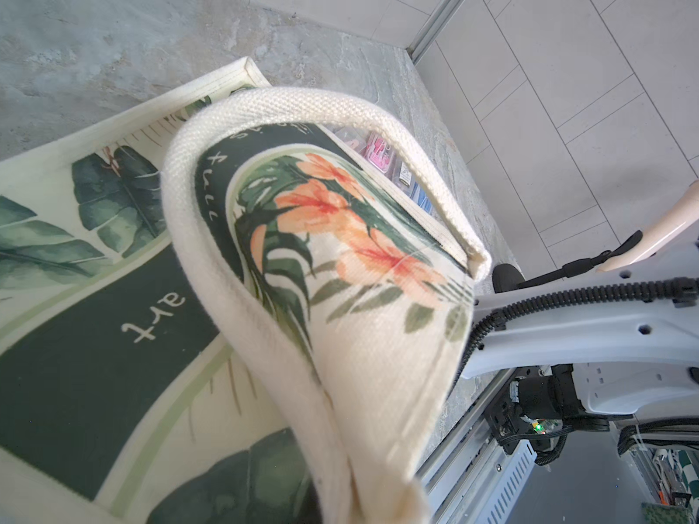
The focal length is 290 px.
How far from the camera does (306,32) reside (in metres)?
0.550

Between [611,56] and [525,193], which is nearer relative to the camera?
[611,56]

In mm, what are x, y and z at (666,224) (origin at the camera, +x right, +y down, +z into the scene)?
(482, -54, 438)

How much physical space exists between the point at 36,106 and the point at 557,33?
865mm

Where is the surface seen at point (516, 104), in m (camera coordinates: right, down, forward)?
(0.401, -0.354, 0.708)

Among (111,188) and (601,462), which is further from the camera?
(601,462)

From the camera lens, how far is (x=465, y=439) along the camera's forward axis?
0.410 meters

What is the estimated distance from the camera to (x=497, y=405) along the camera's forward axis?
44.3 centimetres

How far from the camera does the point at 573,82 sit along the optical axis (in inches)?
24.48

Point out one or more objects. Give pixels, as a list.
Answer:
- printed cloth (353,272)

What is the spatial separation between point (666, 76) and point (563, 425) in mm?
598

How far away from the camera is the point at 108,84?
32.5 cm

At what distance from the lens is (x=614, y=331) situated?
0.176 m

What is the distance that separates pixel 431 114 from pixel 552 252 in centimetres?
43.2

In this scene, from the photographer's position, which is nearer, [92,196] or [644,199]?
[92,196]

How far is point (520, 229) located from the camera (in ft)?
2.482

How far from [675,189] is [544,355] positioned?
0.603 m

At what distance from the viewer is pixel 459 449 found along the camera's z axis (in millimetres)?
397
